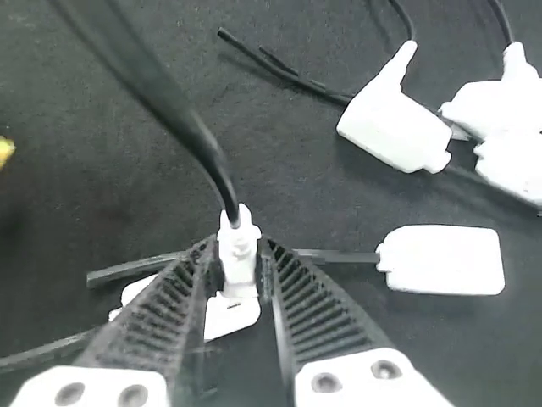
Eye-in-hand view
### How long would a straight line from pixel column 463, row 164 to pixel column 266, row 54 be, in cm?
~12.7 cm.

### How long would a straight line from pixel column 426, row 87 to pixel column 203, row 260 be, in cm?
~18.2 cm.

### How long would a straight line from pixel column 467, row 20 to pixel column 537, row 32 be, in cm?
~5.6 cm.

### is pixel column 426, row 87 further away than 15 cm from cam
Yes.

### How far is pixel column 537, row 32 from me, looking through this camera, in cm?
~26.5 cm.

